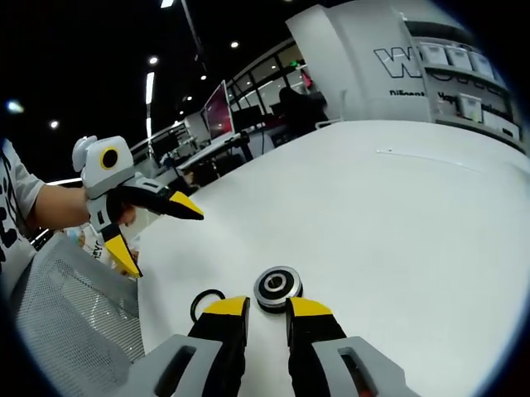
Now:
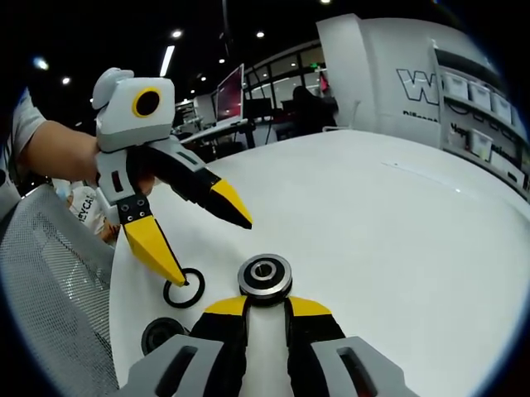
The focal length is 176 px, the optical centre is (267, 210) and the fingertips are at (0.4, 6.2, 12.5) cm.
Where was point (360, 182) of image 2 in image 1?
[358, 177]
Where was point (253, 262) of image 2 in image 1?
[266, 276]
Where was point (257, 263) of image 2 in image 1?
[269, 276]
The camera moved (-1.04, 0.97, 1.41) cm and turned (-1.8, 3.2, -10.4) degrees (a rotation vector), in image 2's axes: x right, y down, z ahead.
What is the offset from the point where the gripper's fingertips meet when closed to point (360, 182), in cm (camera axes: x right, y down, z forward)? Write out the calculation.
In image 1: (358, 177)
Lens distortion: too large to triangulate
Estimated depth ≈ 27.2 cm
Right of the camera ≈ 16.3 cm
Down from the camera ≈ -4.9 cm
From the fingertips = (right, down, depth) - fingertips = (16.3, -4.9, 27.2) - (0.4, 6.2, 12.5) = (15.9, -11.1, 14.7) cm
Would the fingertips close on that exact spot? no
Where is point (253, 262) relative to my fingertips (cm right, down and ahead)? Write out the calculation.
In image 1: (266, 276)
Lens distortion: small
Without the rotation = (266, 276) rotated by (1.8, -3.2, 10.4) degrees = (245, 268)
Parallax in x = 245 - 253 = -8 px, too small to triangulate
Estimated depth ≈ 13.3 cm
Right of the camera ≈ -1.0 cm
Down from the camera ≈ 4.1 cm
From the fingertips = (right, down, depth) - fingertips = (-1.0, 4.1, 13.3) - (0.4, 6.2, 12.5) = (-1.4, -2.1, 0.8) cm
Would the fingertips close on that exact spot? no
